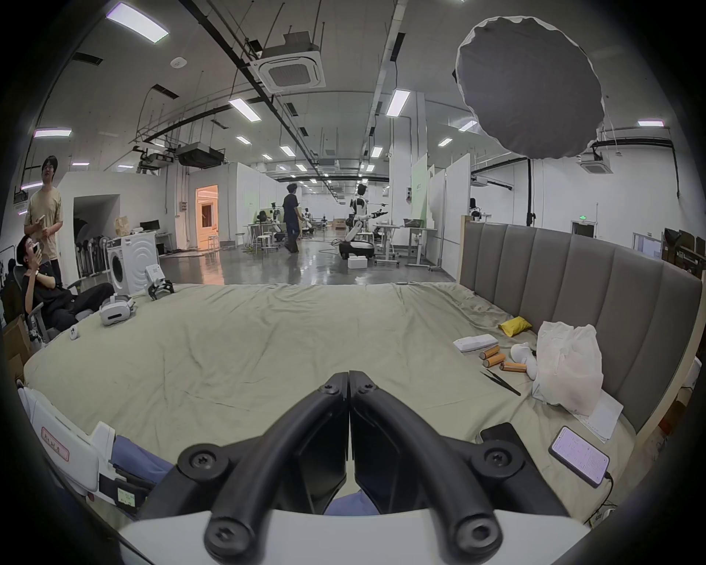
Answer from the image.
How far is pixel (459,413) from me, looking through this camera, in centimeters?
Roughly 31.1 centimeters.
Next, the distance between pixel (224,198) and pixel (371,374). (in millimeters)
Somewhere around 7553 millimeters.
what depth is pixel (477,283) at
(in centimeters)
Approximately 89.0 centimeters.
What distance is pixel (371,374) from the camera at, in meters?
Depth: 0.435 meters.
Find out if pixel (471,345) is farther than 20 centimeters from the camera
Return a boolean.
true
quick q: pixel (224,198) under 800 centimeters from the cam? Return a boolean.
true
